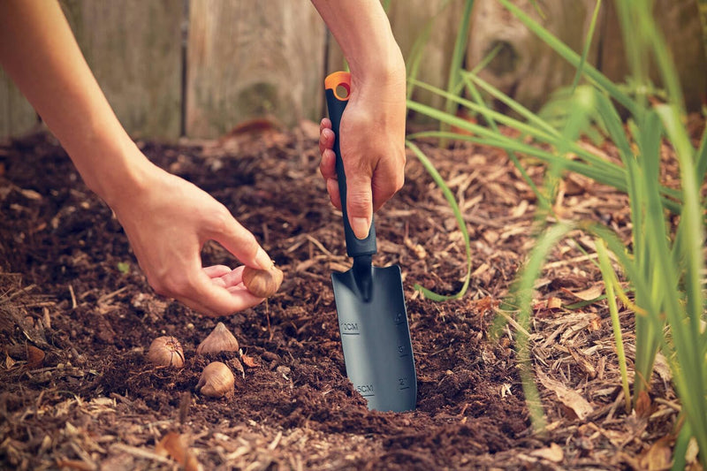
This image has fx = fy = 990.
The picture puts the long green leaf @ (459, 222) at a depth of 0.82m.
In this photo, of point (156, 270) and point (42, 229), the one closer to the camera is point (156, 270).
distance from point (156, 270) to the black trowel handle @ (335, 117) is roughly 0.21m
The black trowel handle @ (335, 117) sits 0.79m from the camera.
